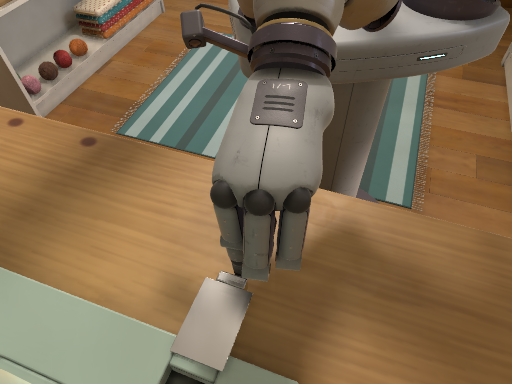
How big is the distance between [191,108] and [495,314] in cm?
162.3

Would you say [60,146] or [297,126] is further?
[60,146]

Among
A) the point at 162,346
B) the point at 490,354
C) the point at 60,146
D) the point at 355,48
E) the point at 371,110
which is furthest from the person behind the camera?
the point at 371,110

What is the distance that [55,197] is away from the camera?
0.437 metres

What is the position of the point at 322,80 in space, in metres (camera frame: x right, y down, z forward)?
(0.047, -0.078, 0.258)

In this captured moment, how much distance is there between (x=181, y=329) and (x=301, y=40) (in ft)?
0.709

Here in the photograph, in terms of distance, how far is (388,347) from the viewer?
0.322 meters

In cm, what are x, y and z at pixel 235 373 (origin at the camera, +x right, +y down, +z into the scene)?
(-1.4, 12.1, 24.6)

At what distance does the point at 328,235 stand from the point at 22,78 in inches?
70.16

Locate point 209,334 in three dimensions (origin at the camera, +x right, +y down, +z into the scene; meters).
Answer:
(-0.033, 0.101, 0.261)

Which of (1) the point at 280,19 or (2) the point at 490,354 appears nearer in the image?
(1) the point at 280,19

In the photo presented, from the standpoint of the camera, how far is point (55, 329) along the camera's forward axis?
267 millimetres

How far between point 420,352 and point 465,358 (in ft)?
0.122

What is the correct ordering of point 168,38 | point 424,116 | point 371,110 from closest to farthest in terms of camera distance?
point 371,110, point 424,116, point 168,38

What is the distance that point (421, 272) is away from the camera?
36.7 centimetres

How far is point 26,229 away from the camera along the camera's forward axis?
0.409 metres

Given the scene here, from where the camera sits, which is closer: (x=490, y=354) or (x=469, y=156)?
(x=490, y=354)

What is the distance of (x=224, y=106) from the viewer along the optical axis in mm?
1788

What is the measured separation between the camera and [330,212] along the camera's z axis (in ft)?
1.366

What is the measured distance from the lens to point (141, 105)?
1805mm

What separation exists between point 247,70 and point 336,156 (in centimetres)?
32.8

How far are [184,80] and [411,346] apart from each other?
1837 mm

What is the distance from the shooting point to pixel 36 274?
1.225 feet
